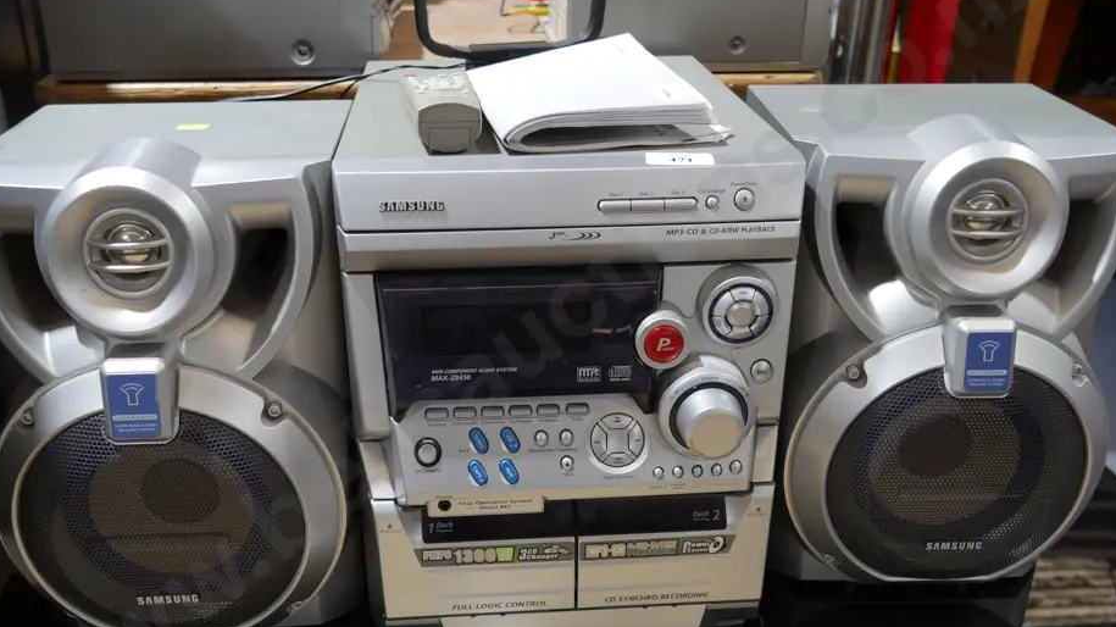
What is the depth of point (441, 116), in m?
0.64
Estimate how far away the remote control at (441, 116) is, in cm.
65.6
